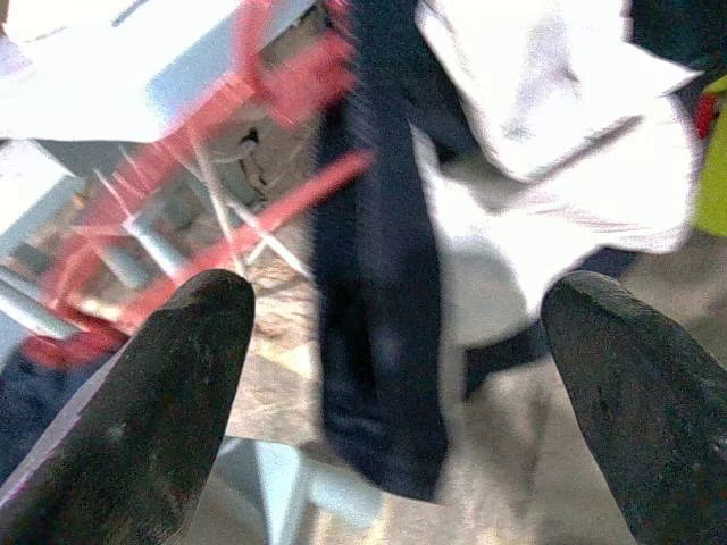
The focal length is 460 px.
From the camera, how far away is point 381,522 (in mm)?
782

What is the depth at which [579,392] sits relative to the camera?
0.09 m

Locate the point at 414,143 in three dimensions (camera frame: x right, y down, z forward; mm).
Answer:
(15, -39, 142)

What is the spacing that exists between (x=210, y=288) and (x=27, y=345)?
407 millimetres

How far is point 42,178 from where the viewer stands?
1.07 m

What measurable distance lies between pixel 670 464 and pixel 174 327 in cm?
7.3

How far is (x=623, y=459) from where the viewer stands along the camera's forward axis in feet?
0.23

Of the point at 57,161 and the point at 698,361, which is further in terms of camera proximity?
the point at 57,161

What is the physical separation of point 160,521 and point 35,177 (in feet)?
4.23

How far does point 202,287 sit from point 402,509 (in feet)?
2.67

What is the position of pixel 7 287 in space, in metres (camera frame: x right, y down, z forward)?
(-0.763, 0.035, 0.974)

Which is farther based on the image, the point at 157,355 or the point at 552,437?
the point at 552,437

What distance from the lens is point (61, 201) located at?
104.6 centimetres

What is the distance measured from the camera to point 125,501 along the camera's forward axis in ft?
0.19

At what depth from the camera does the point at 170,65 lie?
1.112ft

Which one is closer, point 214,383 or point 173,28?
point 214,383

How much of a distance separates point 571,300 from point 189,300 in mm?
71

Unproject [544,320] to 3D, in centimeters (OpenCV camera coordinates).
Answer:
(3.9, 1.1, 10.1)

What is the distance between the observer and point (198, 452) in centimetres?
7.5

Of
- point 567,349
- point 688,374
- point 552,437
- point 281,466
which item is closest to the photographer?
point 688,374

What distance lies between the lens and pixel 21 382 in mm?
365

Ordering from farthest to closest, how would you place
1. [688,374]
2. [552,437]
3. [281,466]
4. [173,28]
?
[552,437] → [281,466] → [173,28] → [688,374]
